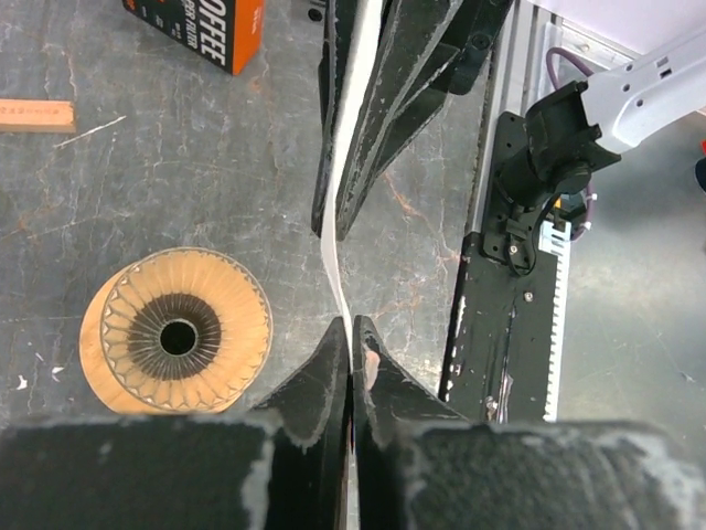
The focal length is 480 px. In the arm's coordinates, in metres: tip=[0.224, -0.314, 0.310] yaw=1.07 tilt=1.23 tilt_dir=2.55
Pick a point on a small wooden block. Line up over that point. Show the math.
Small wooden block: at (22, 115)
Going straight down, the gripper lands at: (268, 394)
Gap right in the picture ≈ -0.230 m
Gap up in the picture ≈ 0.233 m
Picture right, in the arm's axes = (cos(yaw), sin(yaw)) = (cos(1.07), sin(1.07)) = (0.480, 0.877)
Picture up, in the arm's axes = (-sin(yaw), cos(yaw)) = (-0.877, 0.480)
Move = gap right × picture right + gap up × picture up = -0.230 × (0.480, 0.877) + 0.233 × (-0.877, 0.480) = (-0.315, -0.090) m
Goal = tip + move = (0.224, -0.314) + (-0.315, -0.090) = (-0.091, -0.404) m
Length of the move = √((-0.315)² + (-0.090)²) = 0.328 m
Lined up to begin with (within 0.02 m)? 0.328 ≥ 0.02, so no
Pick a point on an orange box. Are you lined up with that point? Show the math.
Orange box: at (202, 29)
Going straight down, the gripper lands at: (268, 394)
Gap right in the picture ≈ -0.086 m
Gap up in the picture ≈ 0.337 m
Picture right, in the arm's axes = (cos(yaw), sin(yaw)) = (cos(1.07), sin(1.07)) = (0.480, 0.877)
Picture up, in the arm's axes = (-sin(yaw), cos(yaw)) = (-0.877, 0.480)
Move = gap right × picture right + gap up × picture up = -0.086 × (0.480, 0.877) + 0.337 × (-0.877, 0.480) = (-0.337, 0.086) m
Goal = tip + move = (0.224, -0.314) + (-0.337, 0.086) = (-0.113, -0.228) m
Length of the move = √((-0.337)² + 0.086²) = 0.348 m
Lined up (within 0.02 m)? 0.348 ≥ 0.02, so no
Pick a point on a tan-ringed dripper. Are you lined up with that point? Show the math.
Tan-ringed dripper: at (236, 330)
Going straight down, the gripper lands at: (268, 394)
Gap right in the picture ≈ -0.033 m
Gap up in the picture ≈ 0.037 m
Picture right, in the arm's axes = (cos(yaw), sin(yaw)) = (cos(1.07), sin(1.07)) = (0.480, 0.877)
Picture up, in the arm's axes = (-sin(yaw), cos(yaw)) = (-0.877, 0.480)
Move = gap right × picture right + gap up × picture up = -0.033 × (0.480, 0.877) + 0.037 × (-0.877, 0.480) = (-0.048, -0.011) m
Goal = tip + move = (0.224, -0.314) + (-0.048, -0.011) = (0.176, -0.325) m
Length of the move = √((-0.048)² + (-0.011)²) = 0.049 m
Lined up (within 0.02 m)? 0.049 ≥ 0.02, so no
